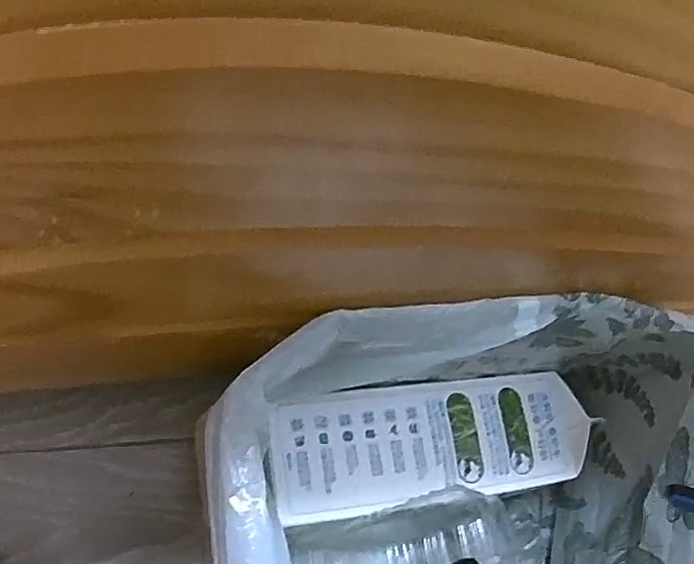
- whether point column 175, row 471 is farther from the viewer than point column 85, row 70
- Yep.
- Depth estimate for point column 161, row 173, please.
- 15.0 cm.
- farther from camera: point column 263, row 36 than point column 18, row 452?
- Nope.
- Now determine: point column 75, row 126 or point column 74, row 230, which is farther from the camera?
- Point column 74, row 230.
